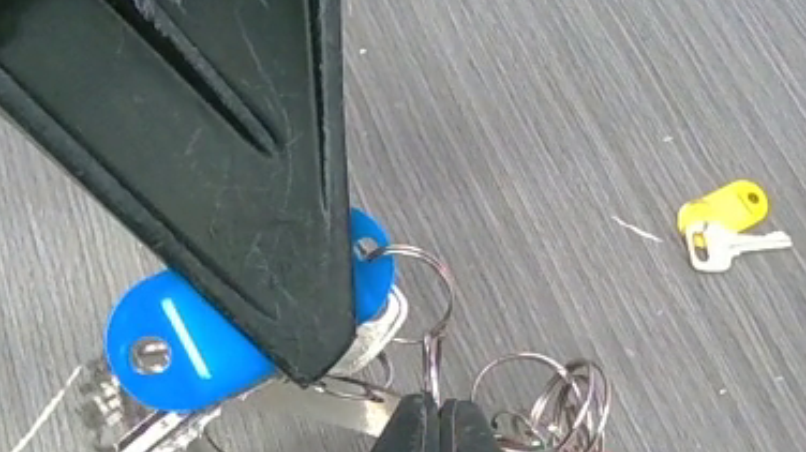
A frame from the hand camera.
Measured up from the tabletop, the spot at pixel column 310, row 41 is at 8.9 in.
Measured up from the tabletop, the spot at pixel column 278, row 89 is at 8.8 in.
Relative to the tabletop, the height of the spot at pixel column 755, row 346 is 0.0 in.
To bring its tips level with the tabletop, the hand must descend 7.3 in.
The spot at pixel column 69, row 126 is 8.9 in above the tabletop.
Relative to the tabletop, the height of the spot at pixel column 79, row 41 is 9.1 in.
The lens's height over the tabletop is 12.9 in.
